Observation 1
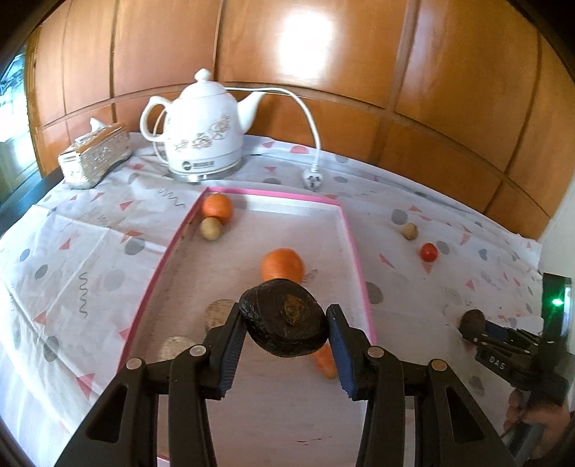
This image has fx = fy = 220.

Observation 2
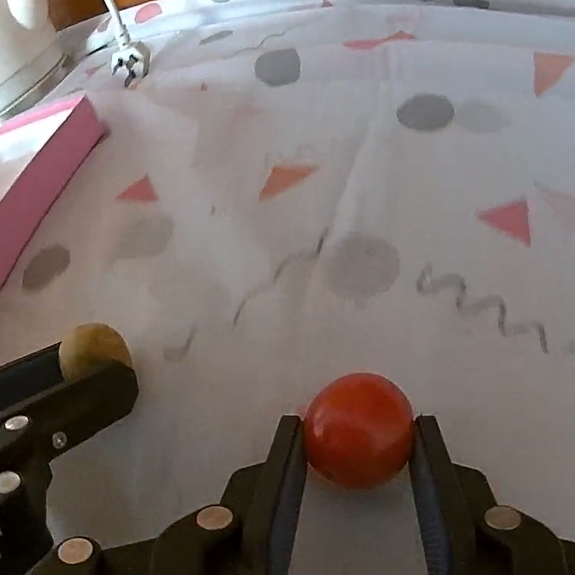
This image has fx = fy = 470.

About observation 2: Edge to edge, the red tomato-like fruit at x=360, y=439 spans 2.7 centimetres.
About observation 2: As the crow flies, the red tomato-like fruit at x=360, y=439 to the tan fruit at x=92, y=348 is 9.3 centimetres.
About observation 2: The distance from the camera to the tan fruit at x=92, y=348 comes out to 13.4 centimetres.
